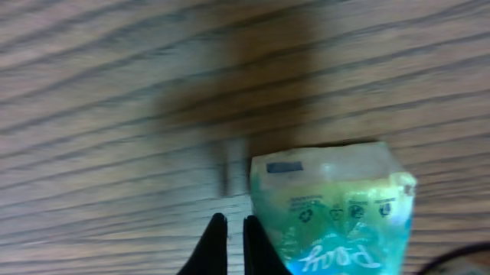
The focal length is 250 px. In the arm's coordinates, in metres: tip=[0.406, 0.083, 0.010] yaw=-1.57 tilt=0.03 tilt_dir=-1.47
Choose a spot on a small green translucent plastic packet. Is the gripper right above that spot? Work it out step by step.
Small green translucent plastic packet: at (332, 192)
Spot straight below the gripper: (241, 201)
Gap right in the image ≈ 0.030 m
Gap up in the image ≈ 0.020 m
Image right, in the arm's axes = (cos(yaw), sin(yaw)) = (cos(-1.57), sin(-1.57)) = (0.001, -1.000)
Image up, in the arm's axes = (-sin(yaw), cos(yaw)) = (1.000, 0.001)
Move = gap right × image right + gap up × image up = 0.030 × (0.001, -1.000) + 0.020 × (1.000, 0.001) = (0.020, -0.030) m
Target = tip + move = (0.406, 0.083) + (0.020, -0.030) = (0.426, 0.053) m
Distance to move = √(0.020² + (-0.030)²) = 0.036 m
Lined up (within 0.02 m)? 0.036 ≥ 0.02, so no
